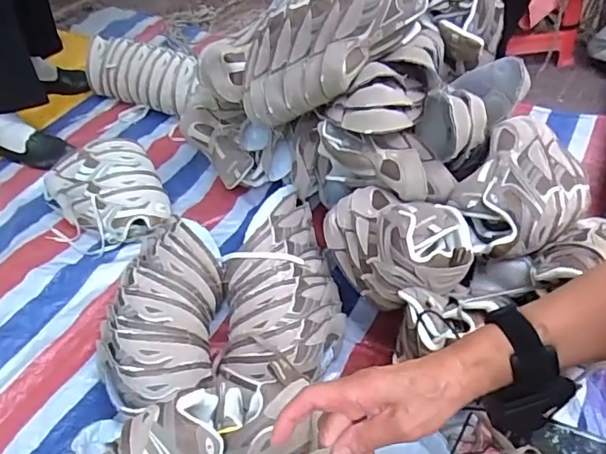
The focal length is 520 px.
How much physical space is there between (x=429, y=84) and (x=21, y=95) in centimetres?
100.3

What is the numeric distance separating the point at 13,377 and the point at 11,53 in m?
0.744

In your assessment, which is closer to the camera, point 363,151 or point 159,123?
point 363,151

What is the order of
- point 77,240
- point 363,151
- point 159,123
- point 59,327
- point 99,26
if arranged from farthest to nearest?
point 99,26 → point 159,123 → point 77,240 → point 59,327 → point 363,151

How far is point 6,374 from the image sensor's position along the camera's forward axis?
0.869 meters

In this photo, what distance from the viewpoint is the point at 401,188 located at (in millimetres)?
797

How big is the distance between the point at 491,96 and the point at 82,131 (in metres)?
0.984

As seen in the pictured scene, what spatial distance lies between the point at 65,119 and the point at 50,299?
0.577m

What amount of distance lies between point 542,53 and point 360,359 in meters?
1.010

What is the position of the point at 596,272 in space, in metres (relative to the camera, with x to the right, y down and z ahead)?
(0.222, 0.034, 0.391)

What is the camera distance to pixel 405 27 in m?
0.779

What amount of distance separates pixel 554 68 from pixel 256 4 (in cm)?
97.7

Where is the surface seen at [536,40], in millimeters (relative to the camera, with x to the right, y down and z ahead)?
(612, -489, 1356)

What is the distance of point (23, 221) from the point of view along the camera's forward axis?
1117 mm

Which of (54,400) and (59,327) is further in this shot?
(59,327)

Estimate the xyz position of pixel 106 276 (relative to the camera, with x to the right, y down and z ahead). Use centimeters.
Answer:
(-37.8, 9.6, 99.7)

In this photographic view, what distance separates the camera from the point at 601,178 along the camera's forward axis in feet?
3.623

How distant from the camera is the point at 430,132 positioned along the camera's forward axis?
0.911 metres

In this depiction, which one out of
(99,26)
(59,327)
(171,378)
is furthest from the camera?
(99,26)

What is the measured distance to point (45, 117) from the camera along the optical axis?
1.321 m

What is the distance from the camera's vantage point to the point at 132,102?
1.340m

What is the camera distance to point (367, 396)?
1.256 feet

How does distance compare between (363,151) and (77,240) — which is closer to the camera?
(363,151)
